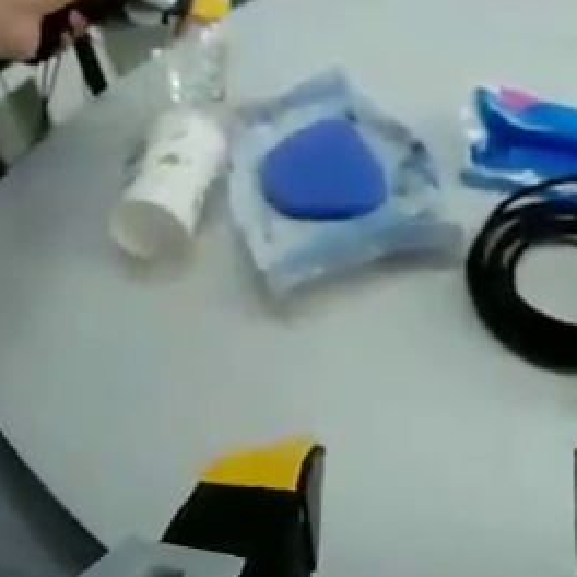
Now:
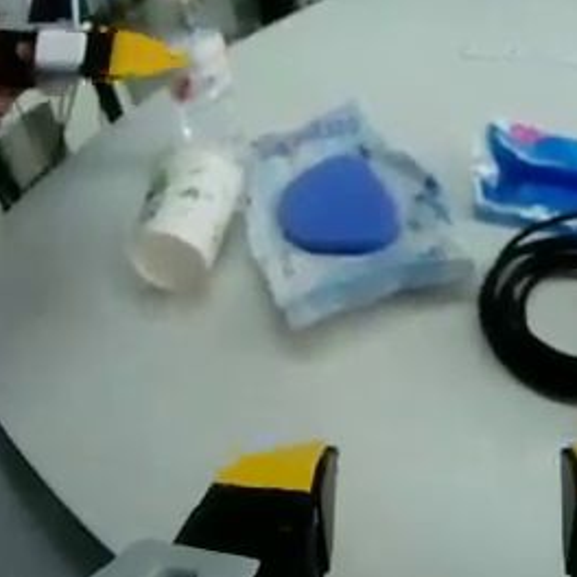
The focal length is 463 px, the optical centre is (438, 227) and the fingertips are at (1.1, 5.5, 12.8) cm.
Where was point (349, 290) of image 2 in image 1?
[332, 255]
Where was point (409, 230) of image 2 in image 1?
[395, 195]
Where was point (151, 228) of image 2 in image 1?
[131, 195]
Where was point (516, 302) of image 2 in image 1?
[505, 268]
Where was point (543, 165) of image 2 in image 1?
[533, 130]
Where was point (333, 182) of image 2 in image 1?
[318, 146]
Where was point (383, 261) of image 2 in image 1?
[368, 225]
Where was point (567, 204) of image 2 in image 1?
[557, 168]
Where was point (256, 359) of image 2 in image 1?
[237, 327]
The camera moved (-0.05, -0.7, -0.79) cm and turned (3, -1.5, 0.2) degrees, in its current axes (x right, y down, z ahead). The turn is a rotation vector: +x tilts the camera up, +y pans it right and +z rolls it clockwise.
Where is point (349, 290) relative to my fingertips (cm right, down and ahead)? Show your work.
Same point in image 1: (332, 255)
Lens distortion: too large to triangulate
Depth ≈ 23.2 cm
Right of the camera = (x - centre x) × depth / focal length = (349 - 438) × 23.2 / 463 = -4.5 cm
Down from the camera = (y - centre y) × depth / focal length = (290 - 227) × 23.2 / 463 = 3.2 cm
Offset = (right, down, depth) - fingertips = (-4.5, 3.2, 23.2) - (1.1, 5.5, 12.8) = (-5.6, -2.3, 10.4) cm
If I closed now, would that point be between the fingertips? no
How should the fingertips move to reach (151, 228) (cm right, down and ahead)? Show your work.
Same point in image 1: (131, 195)
Lens distortion: too large to triangulate
Depth ≈ 23.4 cm
Right of the camera ≈ -16.8 cm
Down from the camera ≈ 0.1 cm
Offset = (right, down, depth) - fingertips = (-16.8, 0.1, 23.4) - (1.1, 5.5, 12.8) = (-17.9, -5.4, 10.6) cm
If I closed now, would that point be between the fingertips? no
